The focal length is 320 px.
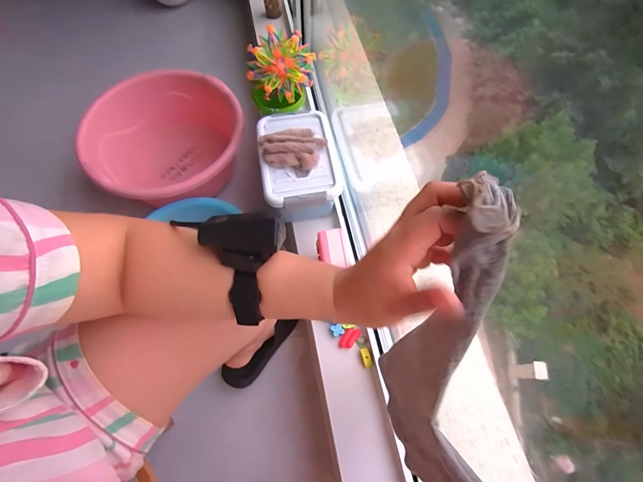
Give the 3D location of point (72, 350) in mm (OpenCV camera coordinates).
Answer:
(-269, 118, 349)

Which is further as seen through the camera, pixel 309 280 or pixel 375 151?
pixel 375 151

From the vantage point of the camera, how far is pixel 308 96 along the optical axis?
85.4cm

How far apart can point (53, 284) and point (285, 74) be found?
0.700 meters

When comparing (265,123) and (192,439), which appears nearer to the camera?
(265,123)

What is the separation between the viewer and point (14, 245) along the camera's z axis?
0.684ft

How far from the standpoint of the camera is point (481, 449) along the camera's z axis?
65.2 cm

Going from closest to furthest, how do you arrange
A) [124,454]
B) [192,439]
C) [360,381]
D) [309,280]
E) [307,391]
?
1. [309,280]
2. [124,454]
3. [360,381]
4. [192,439]
5. [307,391]

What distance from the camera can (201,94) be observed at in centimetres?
104.6

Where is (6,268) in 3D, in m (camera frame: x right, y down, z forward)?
(-0.200, 0.017, 0.205)

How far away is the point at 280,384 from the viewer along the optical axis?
1.133 m

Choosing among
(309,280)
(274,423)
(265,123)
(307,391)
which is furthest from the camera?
(307,391)

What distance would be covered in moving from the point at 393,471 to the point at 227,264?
538 mm

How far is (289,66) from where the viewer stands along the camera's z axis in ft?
2.627

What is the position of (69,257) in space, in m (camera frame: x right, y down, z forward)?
(-0.190, 0.012, 0.243)

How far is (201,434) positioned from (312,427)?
1.222 ft

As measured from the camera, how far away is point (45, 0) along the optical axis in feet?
4.941

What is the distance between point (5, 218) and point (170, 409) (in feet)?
1.056

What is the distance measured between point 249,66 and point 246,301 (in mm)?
707

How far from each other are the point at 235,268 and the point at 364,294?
0.113 m

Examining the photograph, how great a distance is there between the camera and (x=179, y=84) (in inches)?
39.76

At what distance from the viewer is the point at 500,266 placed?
22.3 centimetres

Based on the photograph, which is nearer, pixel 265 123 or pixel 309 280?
pixel 309 280
